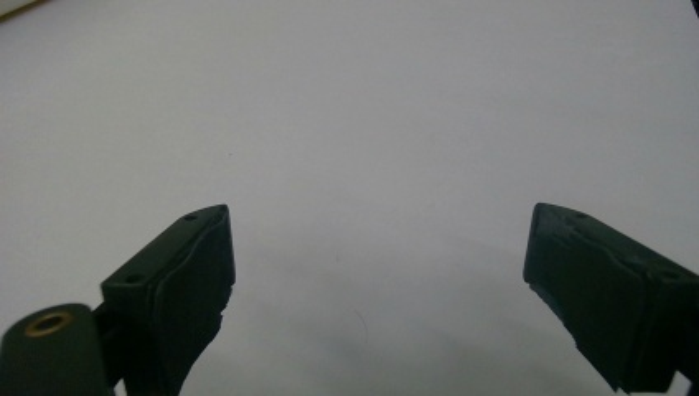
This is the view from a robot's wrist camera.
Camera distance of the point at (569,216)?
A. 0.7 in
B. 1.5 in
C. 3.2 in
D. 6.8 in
C

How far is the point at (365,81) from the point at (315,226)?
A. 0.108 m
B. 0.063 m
A

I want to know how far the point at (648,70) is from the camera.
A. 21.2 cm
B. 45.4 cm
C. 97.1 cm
A

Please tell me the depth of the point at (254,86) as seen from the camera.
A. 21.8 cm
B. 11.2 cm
A

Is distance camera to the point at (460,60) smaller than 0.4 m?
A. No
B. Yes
B

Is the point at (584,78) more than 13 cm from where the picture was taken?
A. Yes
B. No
A

